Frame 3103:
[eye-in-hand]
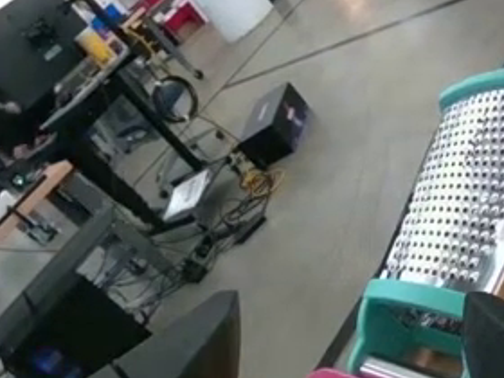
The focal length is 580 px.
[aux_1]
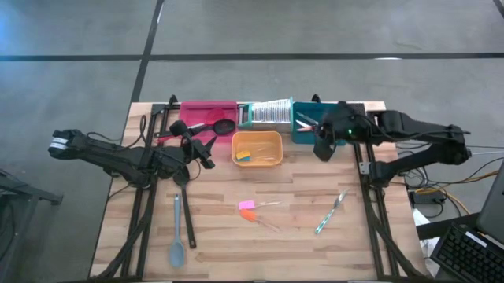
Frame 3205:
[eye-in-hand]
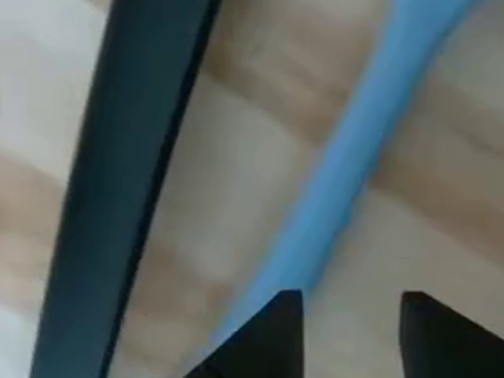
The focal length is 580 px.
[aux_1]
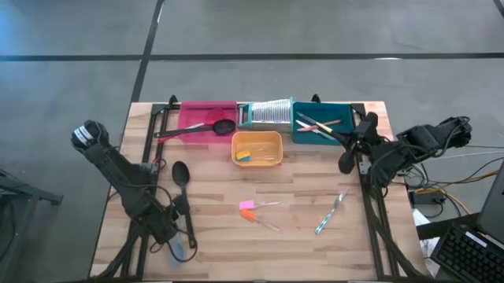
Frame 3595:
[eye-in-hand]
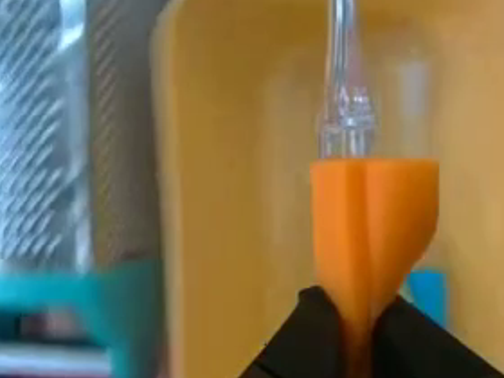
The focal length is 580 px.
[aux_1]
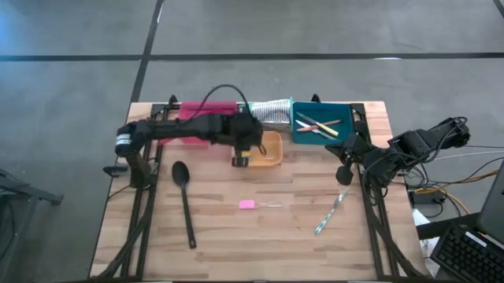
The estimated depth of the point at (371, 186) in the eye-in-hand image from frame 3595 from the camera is nine centimetres.
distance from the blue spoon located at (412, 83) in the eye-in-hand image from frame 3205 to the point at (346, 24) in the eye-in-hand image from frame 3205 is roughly two centimetres
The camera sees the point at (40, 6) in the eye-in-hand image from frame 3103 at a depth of two hundred seventy-eight centimetres.
